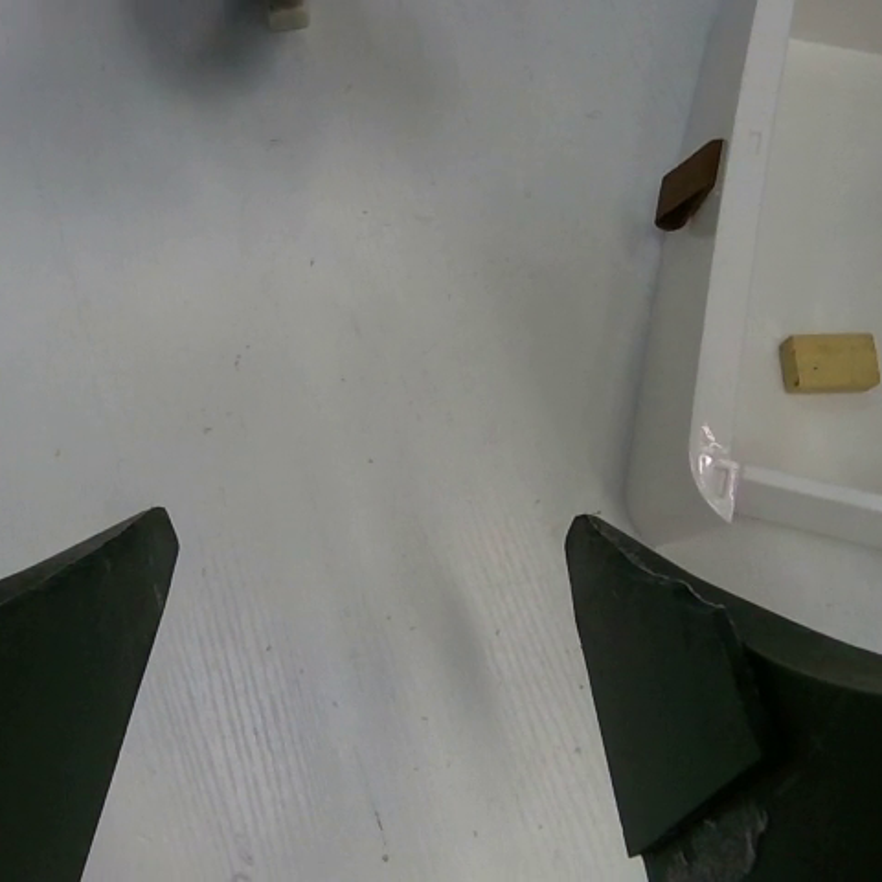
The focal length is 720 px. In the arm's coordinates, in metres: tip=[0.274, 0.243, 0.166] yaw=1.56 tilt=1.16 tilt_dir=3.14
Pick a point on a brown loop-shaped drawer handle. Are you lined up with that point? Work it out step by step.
Brown loop-shaped drawer handle: pixel (689, 182)
Where the gripper would land if lowered straight down: (387, 592)
Error right in the image ≈ 0.115 m
Error up in the image ≈ 0.151 m
Image right, in the arm's axes = (cos(yaw), sin(yaw)) = (cos(1.56), sin(1.56)) = (0.011, 1.000)
Image up, in the arm's axes = (-sin(yaw), cos(yaw)) = (-1.000, 0.011)
Move = error right × image right + error up × image up = 0.115 × (0.011, 1.000) + 0.151 × (-1.000, 0.011) = (-0.150, 0.117) m
Goal = tip + move = (0.274, 0.243) + (-0.150, 0.117) = (0.124, 0.360) m
Length of the move = √((-0.150)² + 0.117²) = 0.190 m
Lined up (within 0.02 m)? 0.190 ≥ 0.02, so no
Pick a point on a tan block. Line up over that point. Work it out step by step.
Tan block: pixel (822, 362)
Where the gripper would land if lowered straight down: (387, 592)
Error right in the image ≈ 0.175 m
Error up in the image ≈ 0.091 m
Image right, in the arm's axes = (cos(yaw), sin(yaw)) = (cos(1.56), sin(1.56)) = (0.011, 1.000)
Image up, in the arm's axes = (-sin(yaw), cos(yaw)) = (-1.000, 0.011)
Move = error right × image right + error up × image up = 0.175 × (0.011, 1.000) + 0.091 × (-1.000, 0.011) = (-0.089, 0.176) m
Goal = tip + move = (0.274, 0.243) + (-0.089, 0.176) = (0.185, 0.419) m
Length of the move = √((-0.089)² + 0.176²) = 0.197 m
Lined up to begin with (within 0.02 m)? 0.197 ≥ 0.02, so no
